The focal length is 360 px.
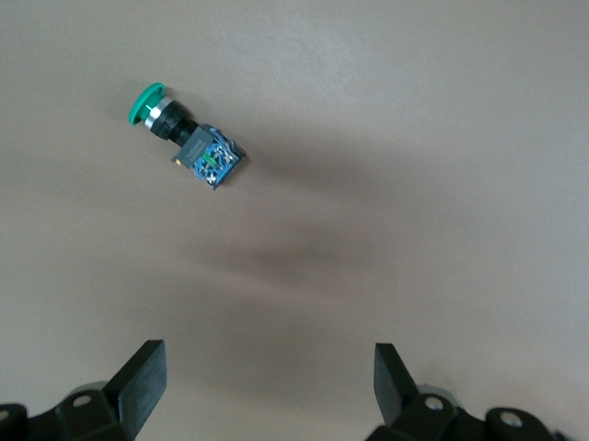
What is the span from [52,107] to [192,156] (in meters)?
0.13

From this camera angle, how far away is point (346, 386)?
365mm

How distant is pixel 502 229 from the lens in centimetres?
30.7

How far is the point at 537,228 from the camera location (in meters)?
0.30

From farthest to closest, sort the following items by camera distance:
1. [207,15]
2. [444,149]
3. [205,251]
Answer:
1. [205,251]
2. [444,149]
3. [207,15]

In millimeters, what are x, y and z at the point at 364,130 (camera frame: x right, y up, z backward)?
(55, 74, -285)

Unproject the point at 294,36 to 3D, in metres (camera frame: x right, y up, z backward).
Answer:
(-0.002, 0.140, -0.266)

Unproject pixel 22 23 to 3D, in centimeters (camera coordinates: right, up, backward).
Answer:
(-20.9, 15.2, -27.0)

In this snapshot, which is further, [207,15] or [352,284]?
[352,284]

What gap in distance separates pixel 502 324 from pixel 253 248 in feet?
0.81

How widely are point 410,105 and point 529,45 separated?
0.09 m

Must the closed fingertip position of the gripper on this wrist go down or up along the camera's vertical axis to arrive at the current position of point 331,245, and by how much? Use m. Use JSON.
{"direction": "up", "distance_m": 0.039}

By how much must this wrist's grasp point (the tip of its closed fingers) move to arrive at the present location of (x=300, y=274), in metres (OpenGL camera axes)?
(0.014, 0.012, -0.163)

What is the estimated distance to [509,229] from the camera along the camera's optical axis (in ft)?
1.00

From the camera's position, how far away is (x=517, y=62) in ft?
0.87

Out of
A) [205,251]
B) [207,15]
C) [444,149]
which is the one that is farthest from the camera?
[205,251]

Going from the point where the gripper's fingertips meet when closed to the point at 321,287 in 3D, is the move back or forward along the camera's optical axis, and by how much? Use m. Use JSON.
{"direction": "forward", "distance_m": 0.167}

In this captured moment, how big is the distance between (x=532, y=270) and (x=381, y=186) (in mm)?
160

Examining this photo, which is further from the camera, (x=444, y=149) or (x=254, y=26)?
(x=444, y=149)

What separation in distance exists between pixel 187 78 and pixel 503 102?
0.813 ft

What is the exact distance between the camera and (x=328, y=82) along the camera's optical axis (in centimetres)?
27.5

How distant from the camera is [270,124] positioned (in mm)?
287

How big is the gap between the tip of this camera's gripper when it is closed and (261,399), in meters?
0.25

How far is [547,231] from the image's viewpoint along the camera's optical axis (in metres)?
0.31

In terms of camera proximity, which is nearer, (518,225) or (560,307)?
(518,225)

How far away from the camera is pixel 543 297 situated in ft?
1.07

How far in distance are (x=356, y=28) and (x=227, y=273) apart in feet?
0.75
